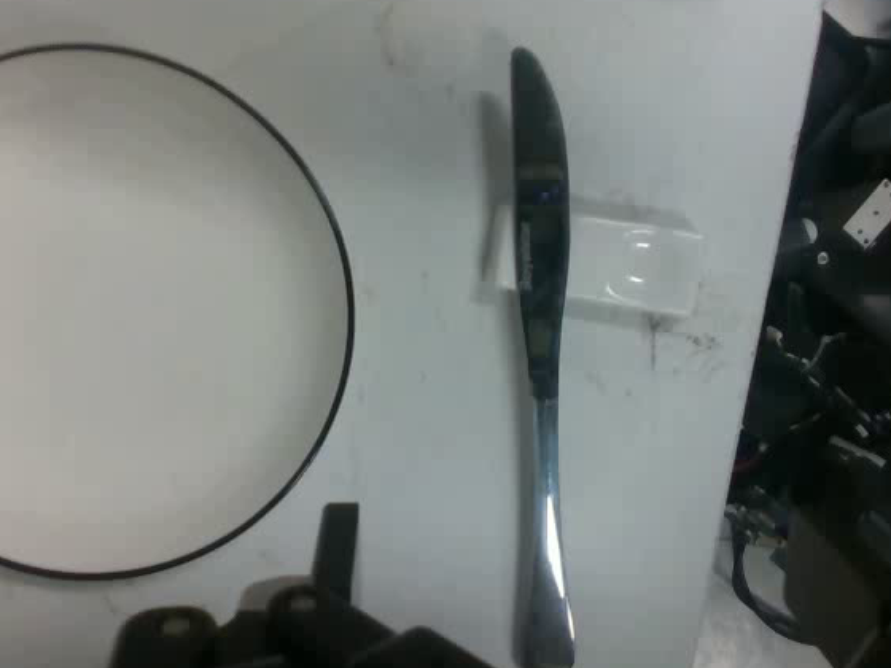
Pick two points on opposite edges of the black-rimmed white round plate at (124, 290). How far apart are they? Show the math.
True size ≈ 18.8 cm
Opposite edges: (124, 50), (124, 574)
Size in the image = 574 − 50 = 524 px
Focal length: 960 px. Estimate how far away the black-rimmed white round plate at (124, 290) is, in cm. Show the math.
Depth = focal length × true size / size in the image = 960 × 18.8 / 524 = 34.4 cm
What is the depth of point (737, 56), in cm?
35.9
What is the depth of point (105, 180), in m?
0.35
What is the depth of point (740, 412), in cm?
36.7
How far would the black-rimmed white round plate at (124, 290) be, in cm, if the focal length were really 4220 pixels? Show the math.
Depth = focal length × true size / size in the image = 4220 × 18.8 / 524 = 151.4 cm
